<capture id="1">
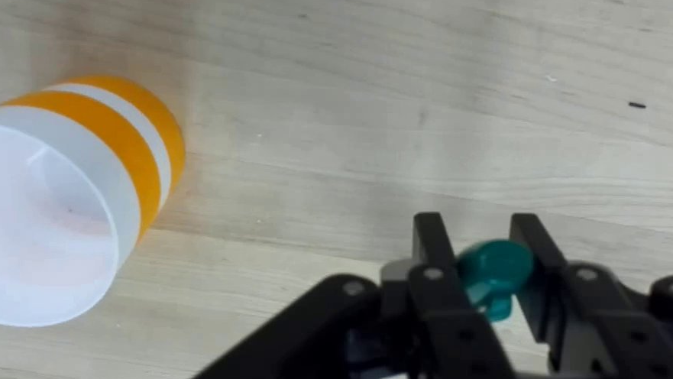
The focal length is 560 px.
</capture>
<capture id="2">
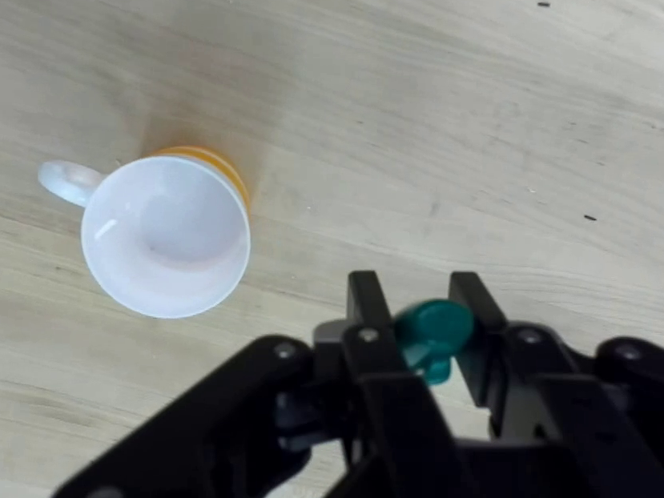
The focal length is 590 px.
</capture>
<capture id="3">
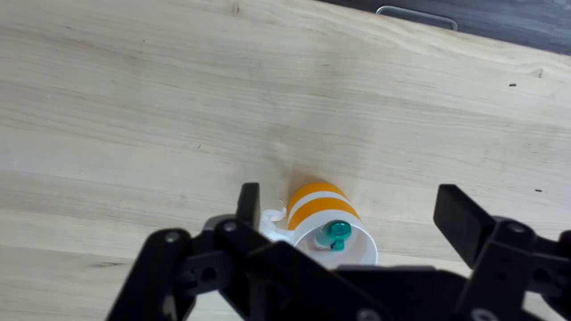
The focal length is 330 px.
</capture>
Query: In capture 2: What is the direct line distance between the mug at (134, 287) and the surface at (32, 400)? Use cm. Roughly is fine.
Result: Around 14cm
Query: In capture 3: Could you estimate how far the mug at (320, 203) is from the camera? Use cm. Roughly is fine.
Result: Around 30cm
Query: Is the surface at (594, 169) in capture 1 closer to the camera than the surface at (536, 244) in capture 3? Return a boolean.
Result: False
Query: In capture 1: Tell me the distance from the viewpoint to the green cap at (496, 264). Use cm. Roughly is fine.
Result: Around 14cm
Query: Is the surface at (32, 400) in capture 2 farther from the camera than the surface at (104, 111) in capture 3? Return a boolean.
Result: True
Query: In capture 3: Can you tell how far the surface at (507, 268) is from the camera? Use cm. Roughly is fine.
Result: Around 9cm
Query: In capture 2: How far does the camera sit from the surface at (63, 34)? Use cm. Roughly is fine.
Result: Around 30cm
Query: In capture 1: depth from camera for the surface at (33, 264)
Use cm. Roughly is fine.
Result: Around 22cm
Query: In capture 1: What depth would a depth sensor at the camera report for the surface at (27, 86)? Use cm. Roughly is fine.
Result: Around 26cm
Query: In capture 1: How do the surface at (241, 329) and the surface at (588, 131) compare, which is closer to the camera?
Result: The surface at (588, 131)
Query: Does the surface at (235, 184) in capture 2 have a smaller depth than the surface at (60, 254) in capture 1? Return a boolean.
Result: False
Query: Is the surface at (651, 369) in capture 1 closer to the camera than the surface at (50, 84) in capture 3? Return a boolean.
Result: True
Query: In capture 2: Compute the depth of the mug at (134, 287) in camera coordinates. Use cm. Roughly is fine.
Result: Around 27cm
